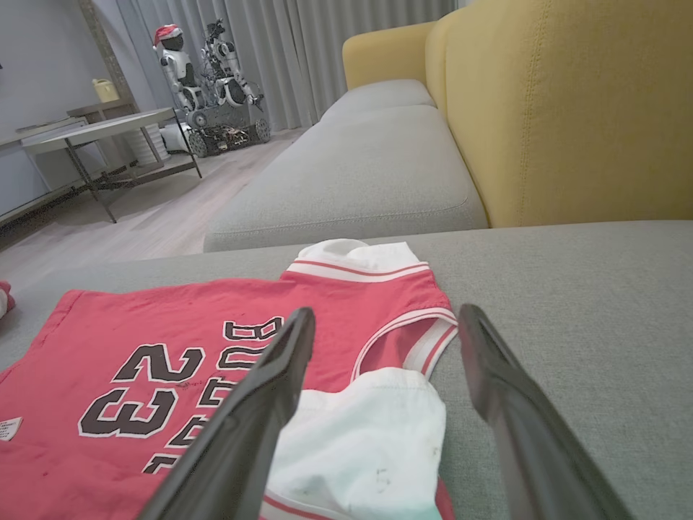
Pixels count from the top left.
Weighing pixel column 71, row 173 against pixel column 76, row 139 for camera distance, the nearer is pixel column 76, row 139.
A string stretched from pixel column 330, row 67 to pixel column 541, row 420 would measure 3.96 m.
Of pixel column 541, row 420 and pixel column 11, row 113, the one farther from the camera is pixel column 11, row 113.
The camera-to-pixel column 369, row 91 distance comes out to 2.27 m.
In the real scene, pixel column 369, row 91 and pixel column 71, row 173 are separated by 2.03 m, point to point.
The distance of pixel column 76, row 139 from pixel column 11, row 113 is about 1.09 m.
